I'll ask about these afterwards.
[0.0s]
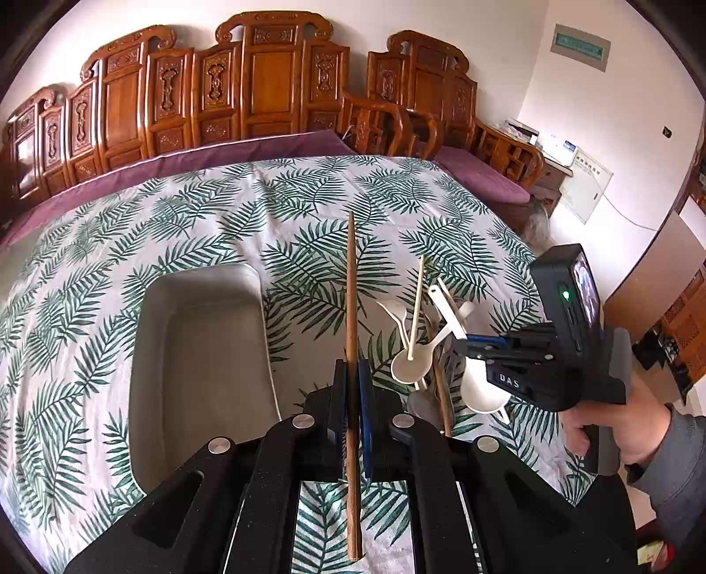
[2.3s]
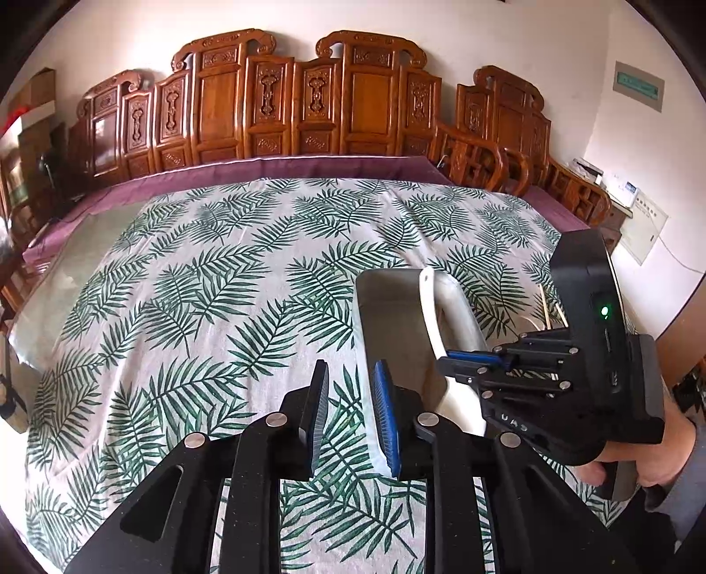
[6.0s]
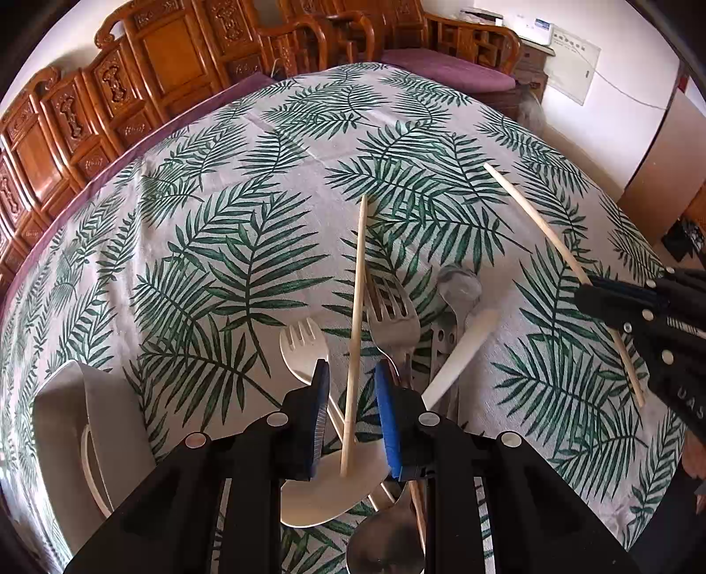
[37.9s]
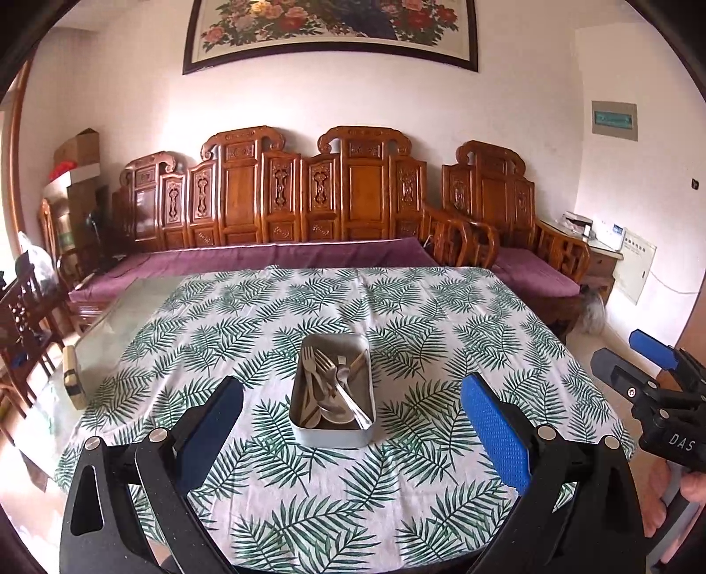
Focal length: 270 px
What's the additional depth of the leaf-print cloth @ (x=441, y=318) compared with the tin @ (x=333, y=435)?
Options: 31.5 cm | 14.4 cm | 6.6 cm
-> 31.5 cm
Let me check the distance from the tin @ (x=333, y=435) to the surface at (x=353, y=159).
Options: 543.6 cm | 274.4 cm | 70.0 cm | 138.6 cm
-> 138.6 cm
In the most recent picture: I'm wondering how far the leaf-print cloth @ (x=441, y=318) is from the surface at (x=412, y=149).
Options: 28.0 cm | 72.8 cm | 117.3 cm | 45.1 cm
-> 117.3 cm
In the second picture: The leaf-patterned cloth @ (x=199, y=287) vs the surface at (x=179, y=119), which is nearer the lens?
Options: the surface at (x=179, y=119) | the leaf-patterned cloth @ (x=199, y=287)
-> the leaf-patterned cloth @ (x=199, y=287)
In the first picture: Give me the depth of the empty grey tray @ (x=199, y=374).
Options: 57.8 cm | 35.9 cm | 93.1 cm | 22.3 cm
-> 22.3 cm
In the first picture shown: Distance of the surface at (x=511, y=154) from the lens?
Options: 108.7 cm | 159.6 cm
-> 108.7 cm
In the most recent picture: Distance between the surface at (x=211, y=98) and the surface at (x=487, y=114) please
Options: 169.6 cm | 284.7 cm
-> 169.6 cm
